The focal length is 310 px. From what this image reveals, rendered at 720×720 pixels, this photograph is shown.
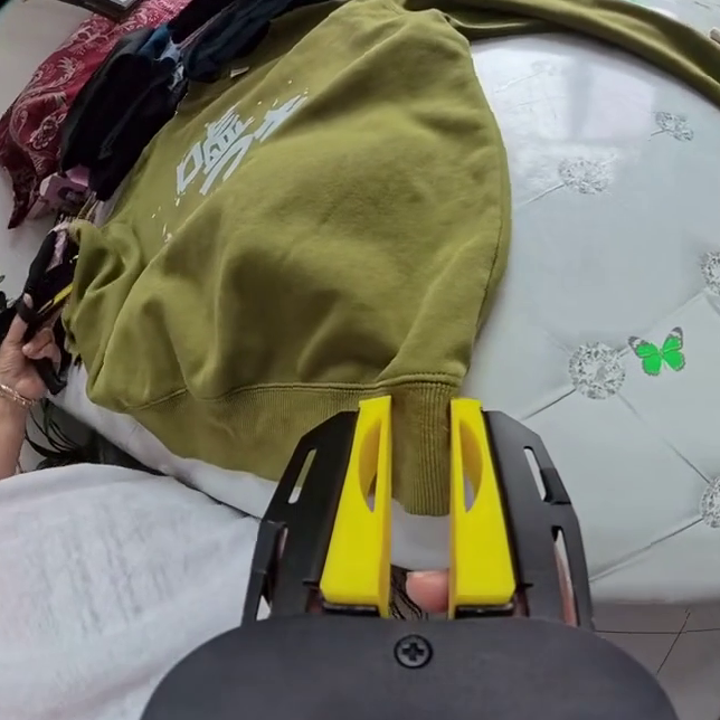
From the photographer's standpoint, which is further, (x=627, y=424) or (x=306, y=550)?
(x=627, y=424)

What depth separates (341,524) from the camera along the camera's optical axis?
6.9cm

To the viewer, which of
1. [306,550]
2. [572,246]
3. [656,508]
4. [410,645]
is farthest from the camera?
[572,246]

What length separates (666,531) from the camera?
0.352 feet

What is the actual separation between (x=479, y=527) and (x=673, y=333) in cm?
18.4

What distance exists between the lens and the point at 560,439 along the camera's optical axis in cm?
15.0

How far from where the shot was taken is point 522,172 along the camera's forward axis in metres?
0.189

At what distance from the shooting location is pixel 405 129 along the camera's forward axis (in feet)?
0.652

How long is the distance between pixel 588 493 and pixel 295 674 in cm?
17.9

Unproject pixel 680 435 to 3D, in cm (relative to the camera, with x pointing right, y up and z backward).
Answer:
(18.6, -3.6, -11.6)

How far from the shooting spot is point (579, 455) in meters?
0.144

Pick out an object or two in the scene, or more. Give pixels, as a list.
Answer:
- shirt (311, 219)

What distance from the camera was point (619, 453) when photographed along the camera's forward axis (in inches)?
5.23

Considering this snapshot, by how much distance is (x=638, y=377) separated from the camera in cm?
13.5

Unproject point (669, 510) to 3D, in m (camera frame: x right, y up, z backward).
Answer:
(0.182, -0.082, -0.110)

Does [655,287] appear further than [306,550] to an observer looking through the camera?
Yes

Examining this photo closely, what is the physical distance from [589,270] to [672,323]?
6.3 cm
